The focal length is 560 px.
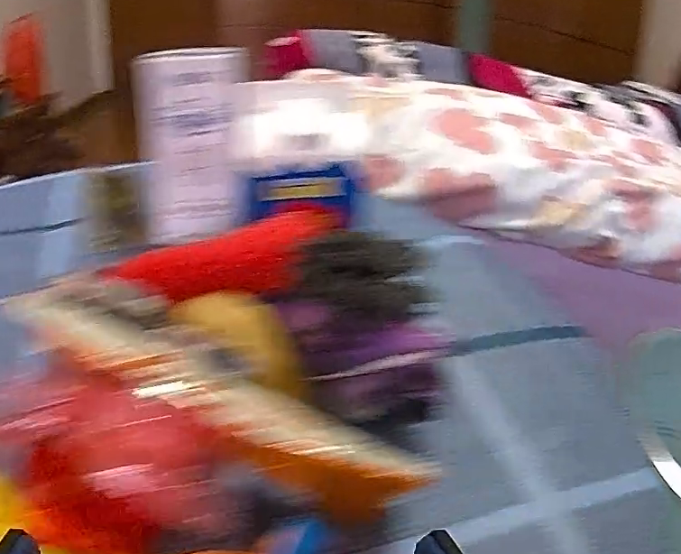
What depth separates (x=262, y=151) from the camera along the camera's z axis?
315 millimetres

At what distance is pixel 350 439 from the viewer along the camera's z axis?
0.177m

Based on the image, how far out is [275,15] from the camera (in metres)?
3.077

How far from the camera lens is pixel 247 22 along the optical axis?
3.094 m

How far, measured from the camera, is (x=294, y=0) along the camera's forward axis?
303.0 cm

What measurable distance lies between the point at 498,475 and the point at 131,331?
0.501 feet

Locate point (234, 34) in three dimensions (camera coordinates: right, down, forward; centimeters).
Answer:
(-56.7, -149.8, 313.5)

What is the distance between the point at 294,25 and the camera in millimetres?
3104

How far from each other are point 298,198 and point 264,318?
0.345ft

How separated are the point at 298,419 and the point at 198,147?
0.220 m

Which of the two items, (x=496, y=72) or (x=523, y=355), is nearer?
(x=523, y=355)

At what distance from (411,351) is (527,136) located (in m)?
0.787

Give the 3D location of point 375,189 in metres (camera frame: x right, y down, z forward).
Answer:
(0.053, -0.126, 0.801)

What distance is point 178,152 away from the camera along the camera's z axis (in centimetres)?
34.0

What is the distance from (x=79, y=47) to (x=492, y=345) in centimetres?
387.0

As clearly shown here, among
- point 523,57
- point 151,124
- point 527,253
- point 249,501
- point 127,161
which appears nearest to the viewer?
point 249,501

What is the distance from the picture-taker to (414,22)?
10.158 ft

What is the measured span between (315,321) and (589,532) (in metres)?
0.149

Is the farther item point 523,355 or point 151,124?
point 151,124

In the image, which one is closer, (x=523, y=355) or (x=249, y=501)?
(x=249, y=501)

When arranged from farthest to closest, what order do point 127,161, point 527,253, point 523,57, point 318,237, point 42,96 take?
point 523,57
point 127,161
point 42,96
point 527,253
point 318,237

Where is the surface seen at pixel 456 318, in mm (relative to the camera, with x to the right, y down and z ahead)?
(65, 21, 307)

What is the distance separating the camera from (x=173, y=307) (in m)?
0.264
